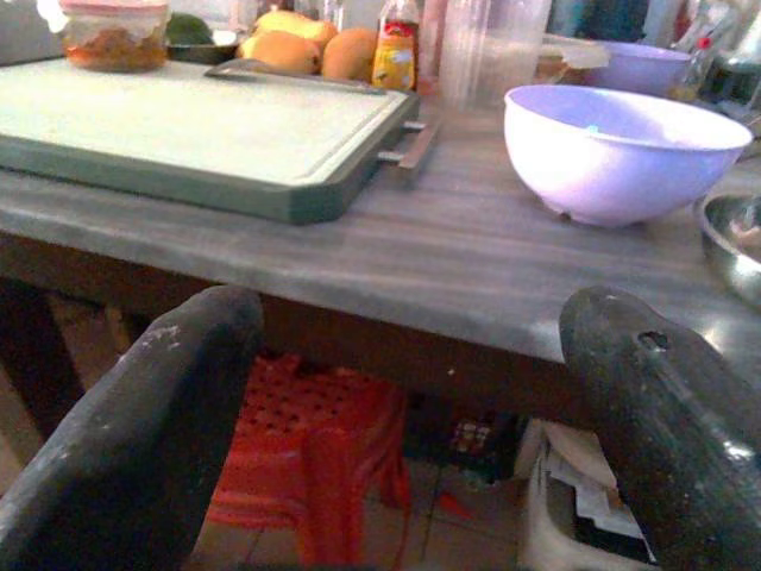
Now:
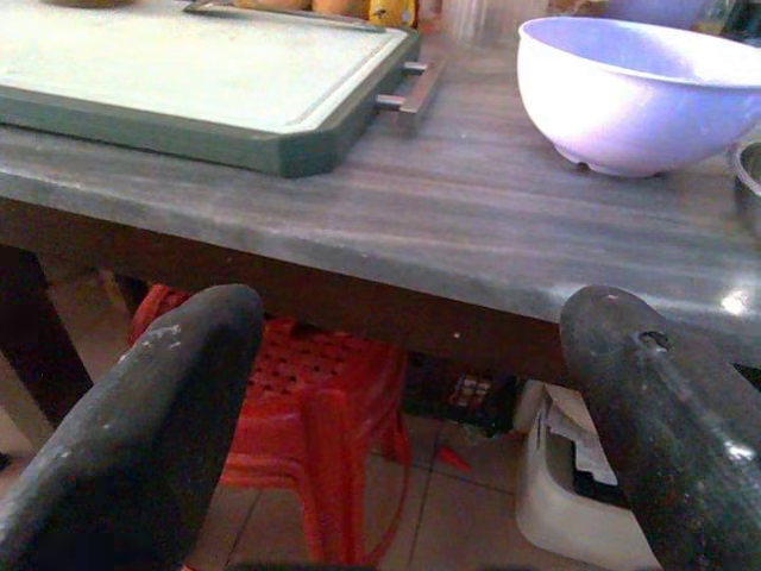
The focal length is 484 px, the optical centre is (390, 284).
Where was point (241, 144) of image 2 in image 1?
[256, 195]
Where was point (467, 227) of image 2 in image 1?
[459, 271]
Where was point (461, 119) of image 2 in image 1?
[456, 173]
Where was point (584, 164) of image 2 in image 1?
[566, 215]
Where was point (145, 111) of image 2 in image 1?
[170, 165]
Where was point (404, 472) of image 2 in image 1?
[405, 517]
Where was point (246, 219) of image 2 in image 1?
[259, 262]
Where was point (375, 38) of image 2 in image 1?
[377, 100]
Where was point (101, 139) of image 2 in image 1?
[129, 190]
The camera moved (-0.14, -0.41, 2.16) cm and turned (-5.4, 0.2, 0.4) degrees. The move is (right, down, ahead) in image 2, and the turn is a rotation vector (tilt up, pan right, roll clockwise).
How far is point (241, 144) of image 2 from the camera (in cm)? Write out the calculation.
Same point in image 1: (256, 195)
Lens distortion: small
With the camera's turn undone = (256, 195) rotated by (5.4, -0.2, -0.4) degrees = (250, 148)
Shift in x = 250 - 241 = 9 px, too small to triangulate
Depth ~ 24.1 cm
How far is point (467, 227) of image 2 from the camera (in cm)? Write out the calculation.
Same point in image 1: (459, 271)
Lens distortion: small
With the camera's turn undone = (459, 271) rotated by (5.4, -0.2, -0.4) degrees = (458, 225)
Shift in x = 458 - 467 = -9 px, too small to triangulate
Depth ~ 22.8 cm
